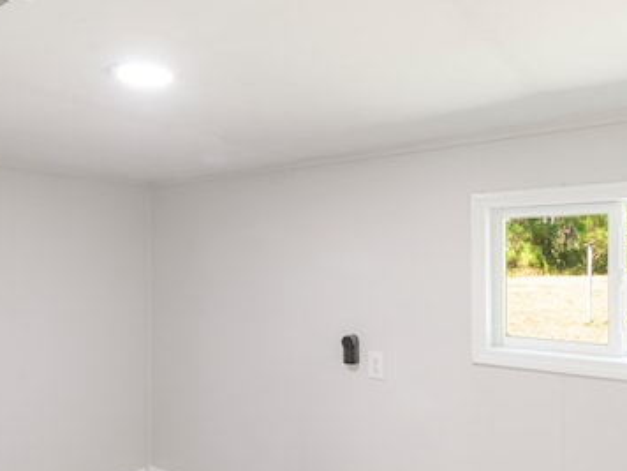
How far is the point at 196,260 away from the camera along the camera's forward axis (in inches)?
140

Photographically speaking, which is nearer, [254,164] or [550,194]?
[550,194]

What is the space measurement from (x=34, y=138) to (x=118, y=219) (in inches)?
49.9

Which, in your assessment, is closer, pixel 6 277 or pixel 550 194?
pixel 550 194

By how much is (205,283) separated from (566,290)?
2165 mm

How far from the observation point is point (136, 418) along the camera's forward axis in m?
3.70

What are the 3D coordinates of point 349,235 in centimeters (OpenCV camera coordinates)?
(19, 0, 284)

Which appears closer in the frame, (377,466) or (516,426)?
(516,426)

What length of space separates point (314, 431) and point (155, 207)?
1.93 m

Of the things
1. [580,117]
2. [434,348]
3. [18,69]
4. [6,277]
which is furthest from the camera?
[6,277]

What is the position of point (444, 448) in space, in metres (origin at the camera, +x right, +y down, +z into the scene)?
(0.61, 1.00, 2.46)

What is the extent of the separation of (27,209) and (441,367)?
2.50 metres

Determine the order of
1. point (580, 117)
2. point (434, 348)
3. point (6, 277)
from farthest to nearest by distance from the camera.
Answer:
point (6, 277) > point (434, 348) > point (580, 117)

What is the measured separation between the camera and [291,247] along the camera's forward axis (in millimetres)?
3082

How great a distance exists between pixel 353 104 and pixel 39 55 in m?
1.01

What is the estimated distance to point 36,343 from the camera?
125 inches

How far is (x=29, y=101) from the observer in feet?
6.26

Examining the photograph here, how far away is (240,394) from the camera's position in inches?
129

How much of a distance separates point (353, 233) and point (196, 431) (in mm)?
1769

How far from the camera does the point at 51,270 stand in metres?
3.27

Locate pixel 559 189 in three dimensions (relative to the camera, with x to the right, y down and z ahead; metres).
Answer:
(1.01, -0.18, 2.22)

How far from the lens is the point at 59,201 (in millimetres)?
3330

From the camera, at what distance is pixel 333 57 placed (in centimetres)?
152
